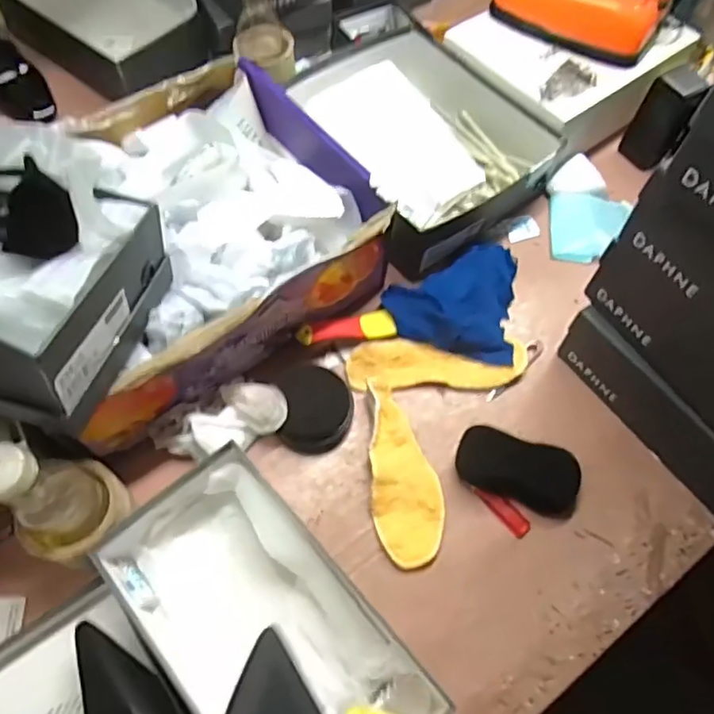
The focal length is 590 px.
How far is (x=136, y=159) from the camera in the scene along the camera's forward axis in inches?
26.17

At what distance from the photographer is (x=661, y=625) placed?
1186 mm

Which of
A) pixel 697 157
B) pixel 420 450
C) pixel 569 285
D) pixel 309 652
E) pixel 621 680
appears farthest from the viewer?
pixel 621 680

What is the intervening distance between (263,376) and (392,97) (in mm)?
440

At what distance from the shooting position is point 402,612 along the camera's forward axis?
22.78 inches

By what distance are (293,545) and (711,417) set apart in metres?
0.416

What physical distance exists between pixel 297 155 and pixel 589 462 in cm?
49.2

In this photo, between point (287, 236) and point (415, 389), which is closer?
point (287, 236)

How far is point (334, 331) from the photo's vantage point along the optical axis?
0.692 m

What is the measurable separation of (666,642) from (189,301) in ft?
3.825

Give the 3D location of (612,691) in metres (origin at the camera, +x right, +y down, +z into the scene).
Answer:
(0.526, 0.687, 1.223)

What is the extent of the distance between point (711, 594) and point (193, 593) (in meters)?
1.045

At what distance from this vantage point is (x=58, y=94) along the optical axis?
0.880 metres

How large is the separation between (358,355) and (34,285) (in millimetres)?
355

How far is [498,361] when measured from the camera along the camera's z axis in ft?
2.279

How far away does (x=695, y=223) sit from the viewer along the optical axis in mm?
465

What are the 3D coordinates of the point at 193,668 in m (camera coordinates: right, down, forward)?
(-0.150, 0.286, 0.547)

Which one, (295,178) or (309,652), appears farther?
(295,178)

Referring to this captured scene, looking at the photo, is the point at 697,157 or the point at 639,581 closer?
the point at 697,157

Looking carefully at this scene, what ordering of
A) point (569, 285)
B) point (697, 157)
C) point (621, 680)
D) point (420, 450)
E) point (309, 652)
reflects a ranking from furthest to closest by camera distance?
point (621, 680)
point (569, 285)
point (420, 450)
point (309, 652)
point (697, 157)

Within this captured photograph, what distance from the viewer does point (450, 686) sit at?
1.791ft

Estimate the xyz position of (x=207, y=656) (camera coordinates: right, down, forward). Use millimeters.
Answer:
(-139, 278, 552)

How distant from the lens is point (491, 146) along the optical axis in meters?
0.825
